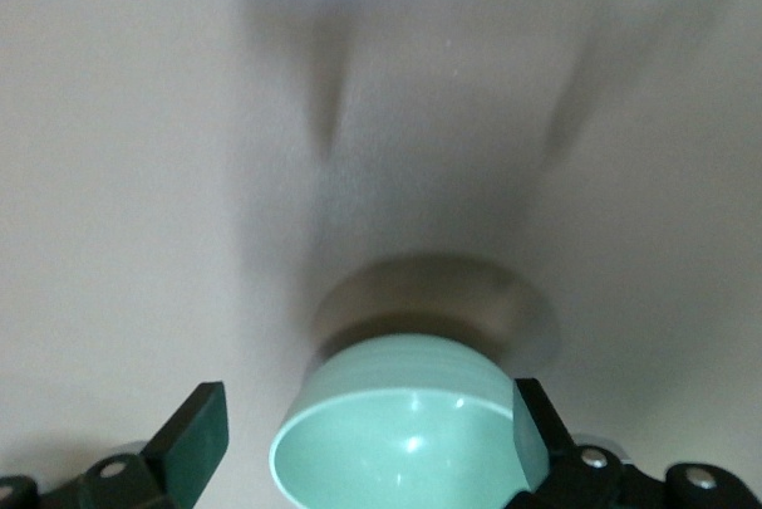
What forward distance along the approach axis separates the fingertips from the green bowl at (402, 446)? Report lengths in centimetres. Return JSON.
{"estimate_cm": 10.6}
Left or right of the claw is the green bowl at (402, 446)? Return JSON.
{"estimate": "right"}
